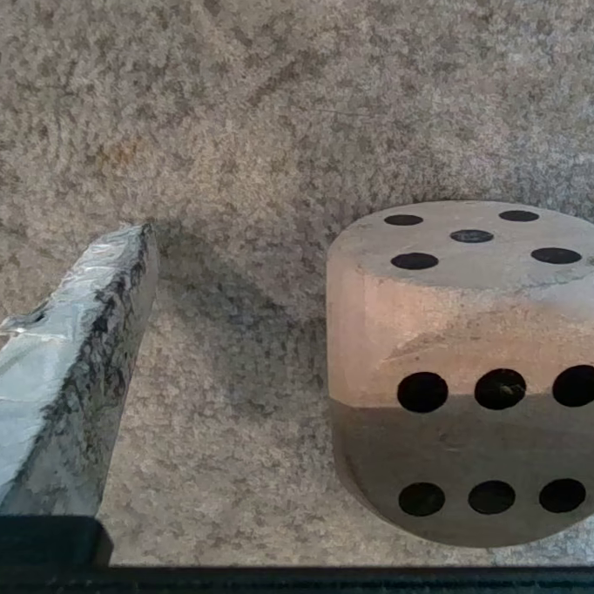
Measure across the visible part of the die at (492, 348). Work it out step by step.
Real size ≈ 6.7 cm
Edge pixels: (489, 201), (496, 545)
Size in the image = √((496 - 489)² + (545 - 201)²) = 344 px
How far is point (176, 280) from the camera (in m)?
0.143
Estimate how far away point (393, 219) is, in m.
0.118
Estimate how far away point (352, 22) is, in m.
0.118
